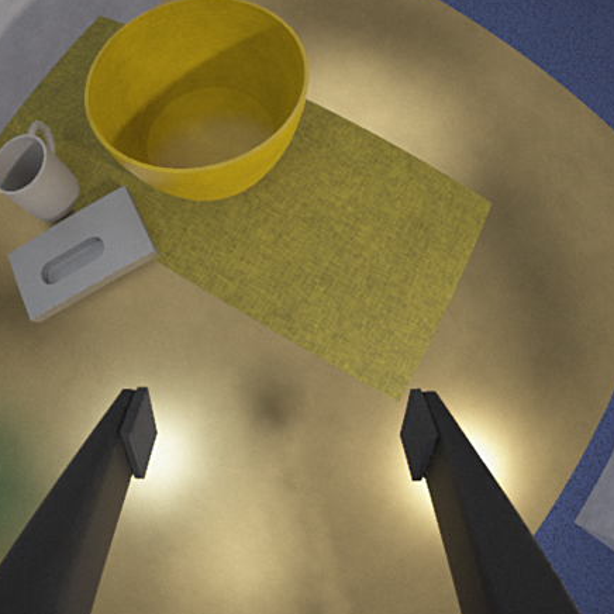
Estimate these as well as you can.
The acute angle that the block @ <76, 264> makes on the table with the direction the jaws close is 29°.
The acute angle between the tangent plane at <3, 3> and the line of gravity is 0°.
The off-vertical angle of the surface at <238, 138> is 90°.
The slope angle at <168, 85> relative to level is 71°.
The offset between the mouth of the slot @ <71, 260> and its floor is 1.8 cm.
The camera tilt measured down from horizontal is 81°.
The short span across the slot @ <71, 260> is 2.8 cm.
